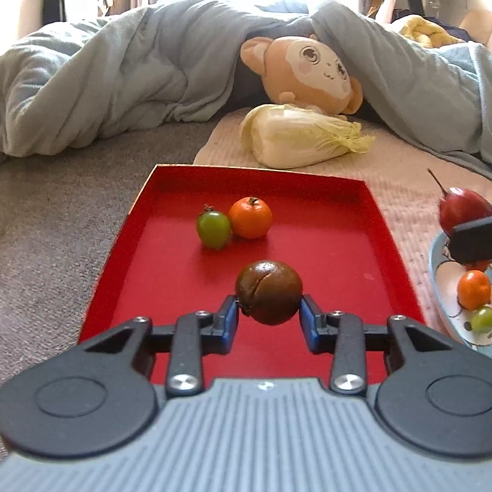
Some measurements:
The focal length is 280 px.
For a two-finger grasp, how wide is the dark brown fruit at <267, 287> in inches? Number only.
1.4
Give me the range from the camera to the red tray. (Unit: inches) Number only.
11.3
Please compute the straight-line distance between the red tray at <329, 229> and the dark brown fruit at <267, 287>. (Unit: inches) Number only.
6.4
Please tell me the depth of the dark brown fruit at <267, 287> as seen from the camera. (Unit: inches) Number only.
5.6
